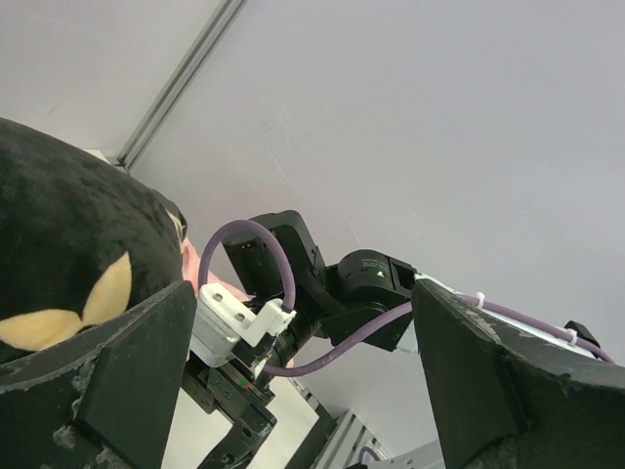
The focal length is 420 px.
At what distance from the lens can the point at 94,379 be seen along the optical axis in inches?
3.05

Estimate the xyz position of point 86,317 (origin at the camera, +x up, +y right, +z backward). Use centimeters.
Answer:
(-7.9, -21.6, -39.8)

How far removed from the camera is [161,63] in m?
0.816

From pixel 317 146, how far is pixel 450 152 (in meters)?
0.239

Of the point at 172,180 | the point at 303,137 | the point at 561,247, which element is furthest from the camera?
the point at 172,180

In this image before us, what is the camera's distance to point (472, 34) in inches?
26.30

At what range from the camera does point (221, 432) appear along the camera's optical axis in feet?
1.977

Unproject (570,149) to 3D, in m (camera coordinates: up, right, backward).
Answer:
(0.130, 0.392, -0.640)

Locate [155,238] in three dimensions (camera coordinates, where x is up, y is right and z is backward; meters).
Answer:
(-0.005, -0.184, -0.491)

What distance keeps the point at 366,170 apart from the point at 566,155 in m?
0.315

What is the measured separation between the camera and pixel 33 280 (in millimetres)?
365

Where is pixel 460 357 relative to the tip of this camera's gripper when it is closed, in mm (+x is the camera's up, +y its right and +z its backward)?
(-11, 40, 45)

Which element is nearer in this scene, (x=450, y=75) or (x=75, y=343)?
(x=75, y=343)

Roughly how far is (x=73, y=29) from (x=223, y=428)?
25.22 inches

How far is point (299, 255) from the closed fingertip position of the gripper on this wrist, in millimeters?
188

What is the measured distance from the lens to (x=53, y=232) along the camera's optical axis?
383mm

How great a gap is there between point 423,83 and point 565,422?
2.355 feet

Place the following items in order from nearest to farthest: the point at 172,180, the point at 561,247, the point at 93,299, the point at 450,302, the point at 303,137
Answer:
the point at 450,302 < the point at 93,299 < the point at 561,247 < the point at 303,137 < the point at 172,180

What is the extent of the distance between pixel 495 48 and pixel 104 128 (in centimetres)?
73.8

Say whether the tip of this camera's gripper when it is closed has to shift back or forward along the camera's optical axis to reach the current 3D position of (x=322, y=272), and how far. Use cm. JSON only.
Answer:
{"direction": "forward", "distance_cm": 22.5}

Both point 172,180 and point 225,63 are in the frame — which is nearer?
point 225,63

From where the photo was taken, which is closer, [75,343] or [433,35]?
[75,343]

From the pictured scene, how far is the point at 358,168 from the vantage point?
0.770 metres

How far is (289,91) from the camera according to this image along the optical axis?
0.799 m

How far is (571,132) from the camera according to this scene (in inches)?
25.03

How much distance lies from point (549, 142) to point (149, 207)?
1.939 feet

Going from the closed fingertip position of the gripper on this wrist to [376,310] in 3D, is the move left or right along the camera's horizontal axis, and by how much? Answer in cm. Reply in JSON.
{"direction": "right", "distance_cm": 5.3}
